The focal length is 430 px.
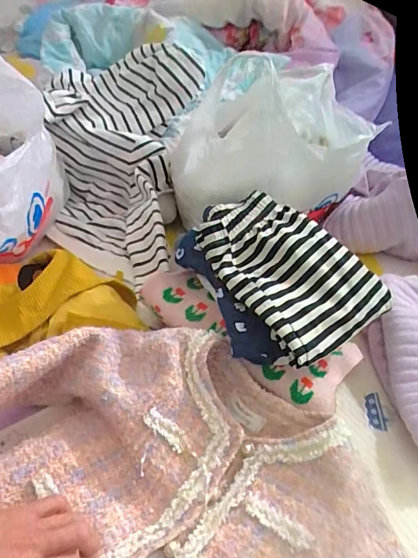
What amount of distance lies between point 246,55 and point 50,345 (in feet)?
2.284

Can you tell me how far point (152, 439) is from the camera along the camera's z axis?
434 mm

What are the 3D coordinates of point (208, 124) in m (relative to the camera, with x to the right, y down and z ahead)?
(0.000, -0.199, 0.554)

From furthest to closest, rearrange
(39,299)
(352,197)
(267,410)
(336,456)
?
(352,197) > (39,299) > (267,410) > (336,456)

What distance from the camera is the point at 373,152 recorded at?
856mm

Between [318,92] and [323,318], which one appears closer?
[323,318]

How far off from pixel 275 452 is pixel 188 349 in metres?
0.138

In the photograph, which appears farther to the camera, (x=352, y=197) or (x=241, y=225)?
(x=352, y=197)

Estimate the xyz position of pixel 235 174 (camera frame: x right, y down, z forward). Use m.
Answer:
(0.036, -0.144, 0.592)

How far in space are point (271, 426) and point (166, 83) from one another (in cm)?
55.9

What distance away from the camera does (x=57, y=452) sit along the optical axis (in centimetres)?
44.3

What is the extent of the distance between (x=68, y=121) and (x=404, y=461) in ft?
2.361

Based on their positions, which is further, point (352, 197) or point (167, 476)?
point (352, 197)

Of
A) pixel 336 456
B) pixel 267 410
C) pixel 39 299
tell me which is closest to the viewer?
pixel 336 456

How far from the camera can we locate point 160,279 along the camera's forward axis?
55.1cm

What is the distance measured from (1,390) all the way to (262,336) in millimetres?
262

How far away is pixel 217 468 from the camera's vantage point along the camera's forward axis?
43.2cm

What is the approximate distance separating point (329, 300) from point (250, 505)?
0.222 m

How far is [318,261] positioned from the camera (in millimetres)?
486

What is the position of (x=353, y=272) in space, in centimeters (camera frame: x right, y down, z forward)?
(16.6, -0.7, 49.3)

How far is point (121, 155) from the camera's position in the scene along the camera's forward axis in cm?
74.2

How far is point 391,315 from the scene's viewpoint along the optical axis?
537 millimetres

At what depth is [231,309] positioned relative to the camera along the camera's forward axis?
48.1cm
